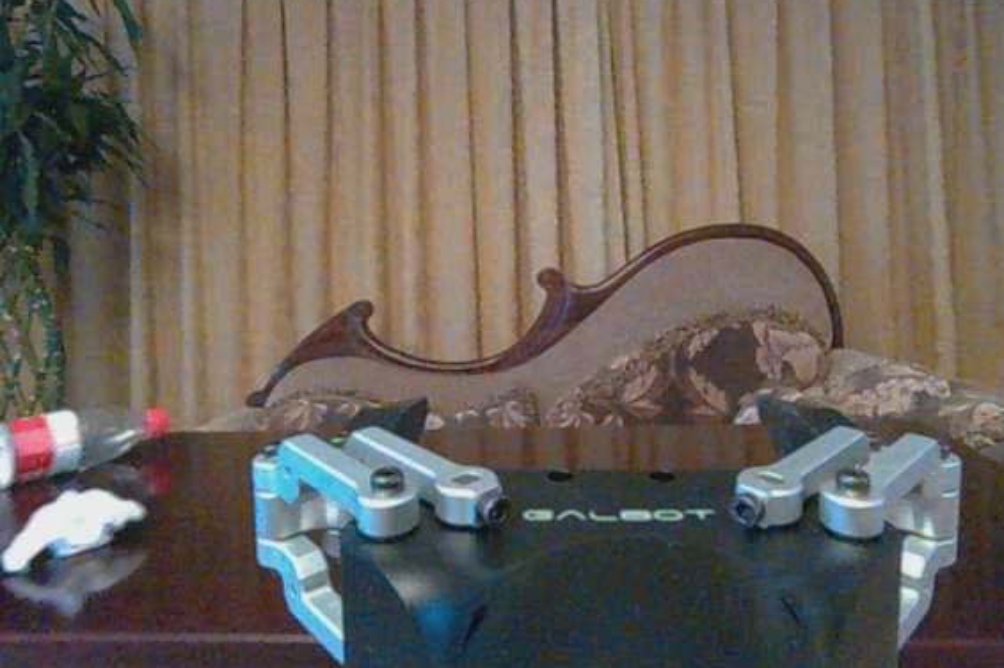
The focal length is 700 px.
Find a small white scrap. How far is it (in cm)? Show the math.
Location: (77, 521)
Opposite edges: (60, 496), (77, 552)
Apparent size = √((77 - 60)² + (552 - 496)²) = 59 px
Physical size ≈ 4.2 cm
Depth = focal length × physical size / apparent size = 700 × 4.2 / 59 = 49.8 cm
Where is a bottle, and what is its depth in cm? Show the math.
Location: (61, 441)
Opposite edges: (74, 411), (87, 467)
Apparent size = √((87 - 74)² + (467 - 411)²) = 57 px
Physical size ≈ 5.8 cm
Depth = focal length × physical size / apparent size = 700 × 5.8 / 57 = 71.2 cm
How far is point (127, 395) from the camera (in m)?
2.592
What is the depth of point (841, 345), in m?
1.949
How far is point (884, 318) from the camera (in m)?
2.485
